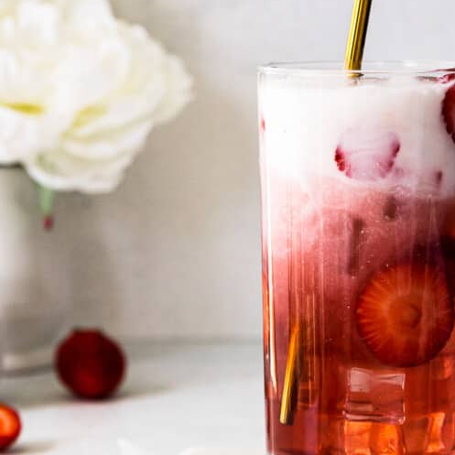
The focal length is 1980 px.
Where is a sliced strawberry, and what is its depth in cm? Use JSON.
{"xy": [406, 314], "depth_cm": 63.9}
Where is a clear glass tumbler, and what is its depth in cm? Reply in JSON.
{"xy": [364, 290], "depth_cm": 63.7}
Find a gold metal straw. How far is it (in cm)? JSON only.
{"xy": [351, 65], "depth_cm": 65.0}
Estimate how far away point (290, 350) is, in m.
0.648
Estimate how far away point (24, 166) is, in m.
0.901
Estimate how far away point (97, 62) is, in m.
0.885
